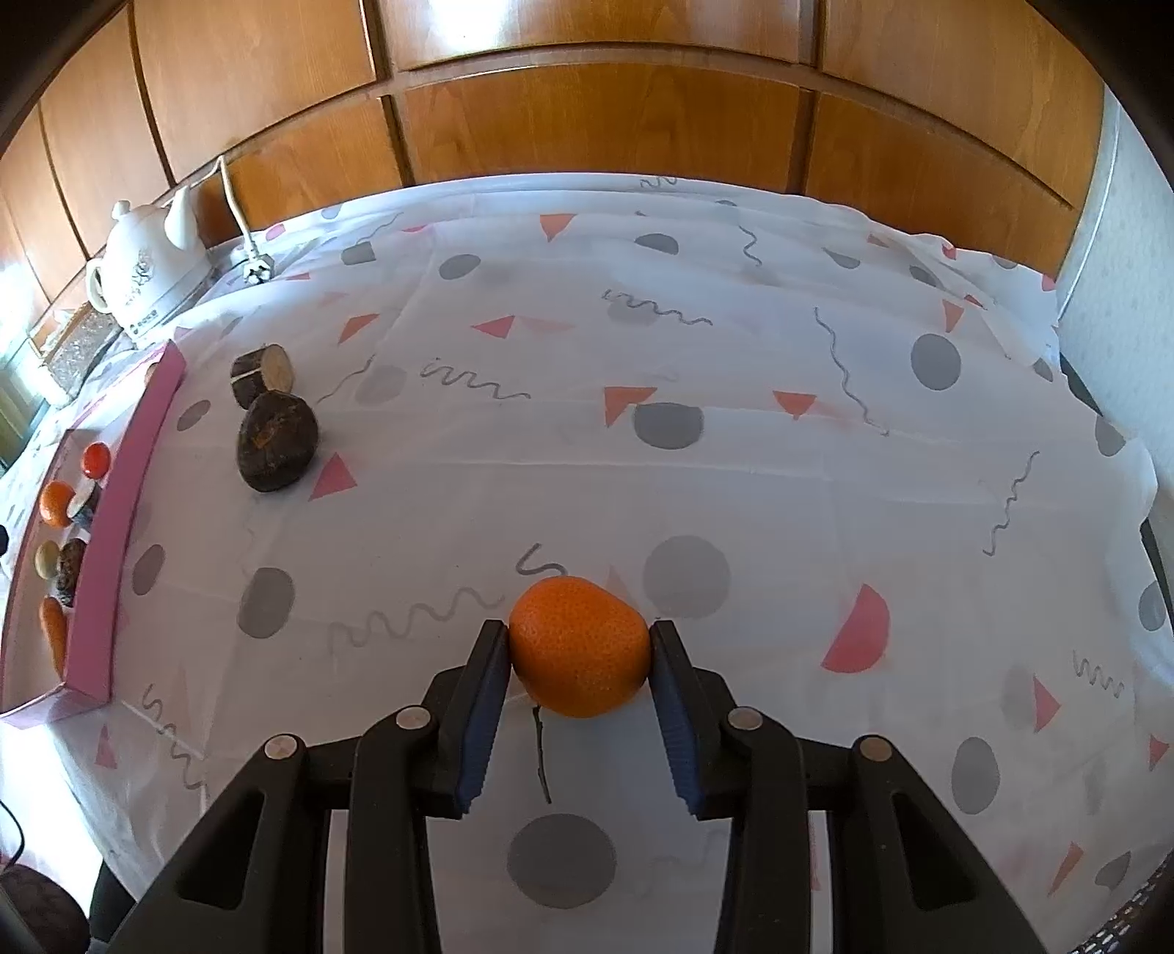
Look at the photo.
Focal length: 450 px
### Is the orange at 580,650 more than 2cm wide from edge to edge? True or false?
true

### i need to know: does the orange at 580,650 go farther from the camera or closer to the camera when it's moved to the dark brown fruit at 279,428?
farther

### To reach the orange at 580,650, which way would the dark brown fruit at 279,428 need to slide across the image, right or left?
right

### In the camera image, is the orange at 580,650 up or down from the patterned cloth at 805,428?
down

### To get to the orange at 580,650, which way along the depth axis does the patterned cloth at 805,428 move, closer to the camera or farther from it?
closer

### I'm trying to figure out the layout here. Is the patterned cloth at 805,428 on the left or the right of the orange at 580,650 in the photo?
right

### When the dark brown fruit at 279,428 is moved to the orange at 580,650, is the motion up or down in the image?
down

